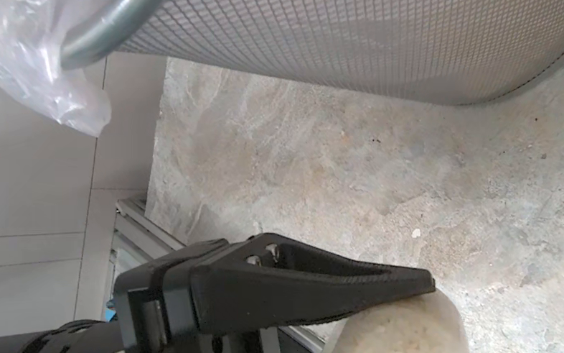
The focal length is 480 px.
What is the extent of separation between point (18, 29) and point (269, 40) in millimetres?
77

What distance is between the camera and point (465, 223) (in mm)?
357

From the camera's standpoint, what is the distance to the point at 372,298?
16.1 cm

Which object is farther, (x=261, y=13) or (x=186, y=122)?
(x=186, y=122)

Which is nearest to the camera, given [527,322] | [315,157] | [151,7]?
[151,7]

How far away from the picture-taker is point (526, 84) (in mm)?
322

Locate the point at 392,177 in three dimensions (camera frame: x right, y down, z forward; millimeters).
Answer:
(98, 2, 410)

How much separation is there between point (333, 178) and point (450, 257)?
0.140 metres

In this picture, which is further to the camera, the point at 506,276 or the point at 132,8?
the point at 506,276

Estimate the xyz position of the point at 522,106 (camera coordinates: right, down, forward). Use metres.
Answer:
(0.175, -0.047, 0.324)

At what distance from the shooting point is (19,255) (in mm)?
720

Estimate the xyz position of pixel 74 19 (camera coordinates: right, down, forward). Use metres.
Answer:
(-0.056, -0.041, 0.155)

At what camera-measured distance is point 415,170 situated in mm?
391

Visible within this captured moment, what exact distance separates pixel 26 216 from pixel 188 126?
0.247 metres

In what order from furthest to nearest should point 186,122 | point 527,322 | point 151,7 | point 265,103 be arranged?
point 186,122 → point 265,103 → point 527,322 → point 151,7

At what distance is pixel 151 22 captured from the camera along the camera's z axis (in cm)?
15.2

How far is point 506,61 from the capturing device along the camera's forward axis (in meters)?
0.274

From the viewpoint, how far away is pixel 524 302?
32.0 centimetres

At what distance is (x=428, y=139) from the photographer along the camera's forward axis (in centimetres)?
38.3

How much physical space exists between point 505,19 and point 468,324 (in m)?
0.222

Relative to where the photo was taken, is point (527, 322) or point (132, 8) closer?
point (132, 8)

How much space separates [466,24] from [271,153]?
1.063 ft
